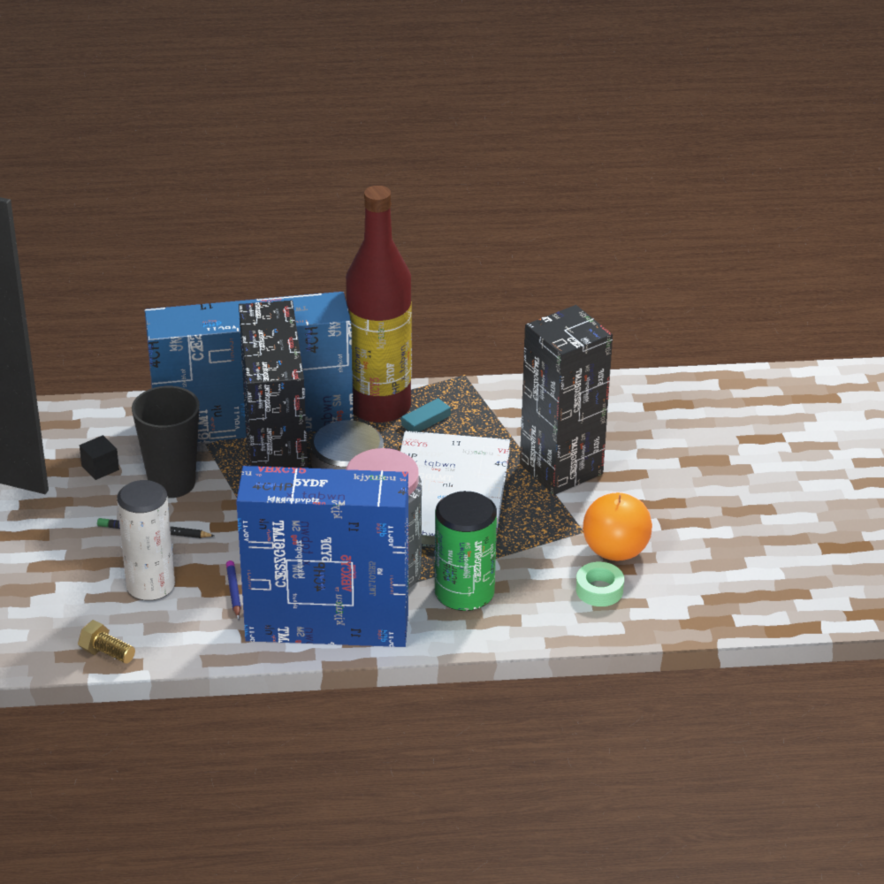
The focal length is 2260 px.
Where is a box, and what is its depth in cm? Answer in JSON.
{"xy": [565, 399], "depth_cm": 252.3}
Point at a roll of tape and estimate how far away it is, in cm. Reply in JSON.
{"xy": [598, 592], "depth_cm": 244.9}
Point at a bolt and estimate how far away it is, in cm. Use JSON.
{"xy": [104, 643], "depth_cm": 237.7}
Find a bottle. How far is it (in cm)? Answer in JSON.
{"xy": [379, 317], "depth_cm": 261.2}
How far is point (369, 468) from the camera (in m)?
2.41
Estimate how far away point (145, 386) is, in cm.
387.4
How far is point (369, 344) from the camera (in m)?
2.64
